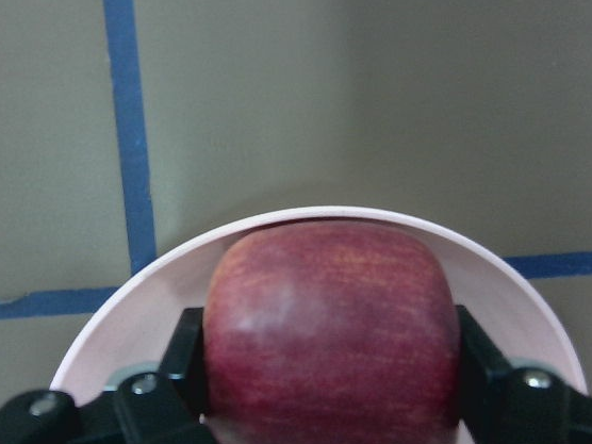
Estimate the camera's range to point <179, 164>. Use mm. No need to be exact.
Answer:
177
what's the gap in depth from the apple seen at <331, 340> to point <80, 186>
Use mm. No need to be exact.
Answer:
53
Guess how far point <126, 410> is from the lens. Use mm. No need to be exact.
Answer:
100
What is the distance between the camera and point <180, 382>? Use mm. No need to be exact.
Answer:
111
